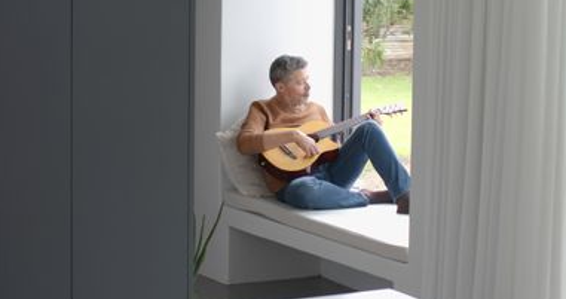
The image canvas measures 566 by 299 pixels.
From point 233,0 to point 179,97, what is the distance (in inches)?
85.6

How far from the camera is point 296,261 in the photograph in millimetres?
6967

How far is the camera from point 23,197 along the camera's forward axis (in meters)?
4.36

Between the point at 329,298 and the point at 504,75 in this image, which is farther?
the point at 504,75

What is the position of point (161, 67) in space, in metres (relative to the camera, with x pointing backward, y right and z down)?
(-4.50, -0.38, -0.25)

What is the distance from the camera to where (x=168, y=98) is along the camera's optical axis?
4.53 m

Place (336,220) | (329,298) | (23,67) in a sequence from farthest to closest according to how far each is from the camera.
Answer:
(336,220) > (23,67) > (329,298)

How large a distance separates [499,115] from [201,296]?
223 cm

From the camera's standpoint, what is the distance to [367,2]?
713cm

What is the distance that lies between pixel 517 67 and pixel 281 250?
248 cm

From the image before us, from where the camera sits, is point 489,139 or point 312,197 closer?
point 489,139

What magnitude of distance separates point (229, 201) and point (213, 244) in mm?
273

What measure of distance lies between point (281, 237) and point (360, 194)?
397 millimetres

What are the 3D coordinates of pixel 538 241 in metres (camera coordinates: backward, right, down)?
(-4.61, 0.81, 0.29)

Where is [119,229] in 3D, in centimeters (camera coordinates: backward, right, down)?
(-452, -51, 25)

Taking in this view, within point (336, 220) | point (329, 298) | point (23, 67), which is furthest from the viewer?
point (336, 220)

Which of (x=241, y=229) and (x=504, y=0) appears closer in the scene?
(x=504, y=0)

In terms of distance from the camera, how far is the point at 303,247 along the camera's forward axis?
246 inches

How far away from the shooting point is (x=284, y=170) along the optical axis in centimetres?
649

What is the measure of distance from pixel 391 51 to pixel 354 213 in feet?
4.53

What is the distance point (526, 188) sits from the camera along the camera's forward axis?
183 inches

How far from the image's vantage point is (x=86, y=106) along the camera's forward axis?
441 centimetres

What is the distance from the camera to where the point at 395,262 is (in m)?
5.60
